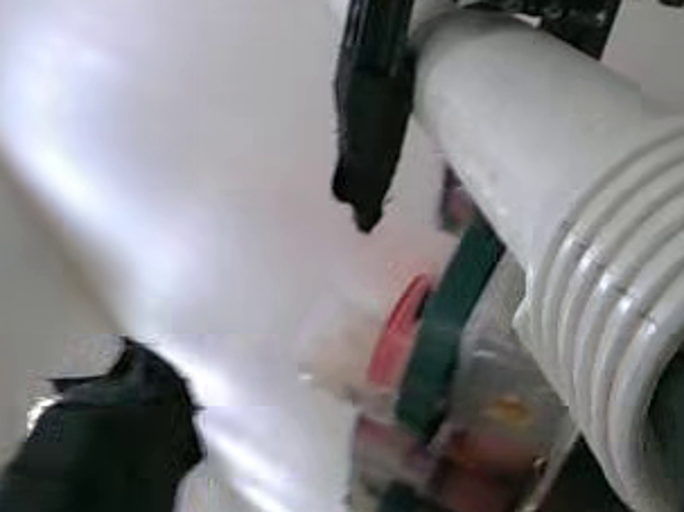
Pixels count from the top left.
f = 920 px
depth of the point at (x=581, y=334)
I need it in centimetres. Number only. 9.7
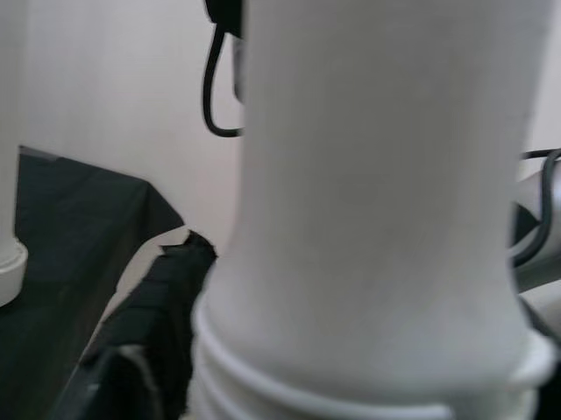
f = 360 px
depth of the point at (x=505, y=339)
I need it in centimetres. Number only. 7.1
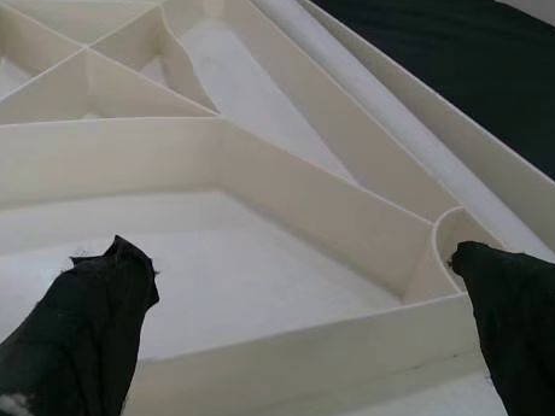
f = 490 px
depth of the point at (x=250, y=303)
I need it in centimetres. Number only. 16.7
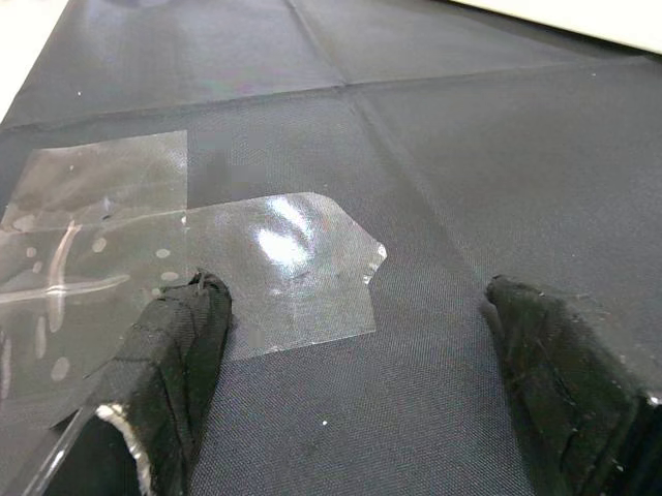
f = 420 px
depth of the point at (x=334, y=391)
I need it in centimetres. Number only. 9.8
